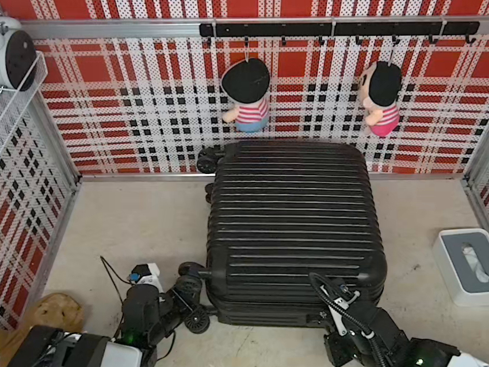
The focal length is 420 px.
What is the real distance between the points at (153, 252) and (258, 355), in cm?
38.2
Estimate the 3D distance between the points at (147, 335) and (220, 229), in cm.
24.0
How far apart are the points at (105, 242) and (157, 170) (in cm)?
29.8
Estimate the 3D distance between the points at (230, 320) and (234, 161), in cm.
36.3
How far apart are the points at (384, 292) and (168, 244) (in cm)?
55.5
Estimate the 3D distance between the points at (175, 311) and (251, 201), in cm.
26.9
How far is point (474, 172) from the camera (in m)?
1.233
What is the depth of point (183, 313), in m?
0.841
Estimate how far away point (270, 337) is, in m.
0.928
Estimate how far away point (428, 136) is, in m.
1.199
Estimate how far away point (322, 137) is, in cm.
120.9
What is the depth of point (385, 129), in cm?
103.0
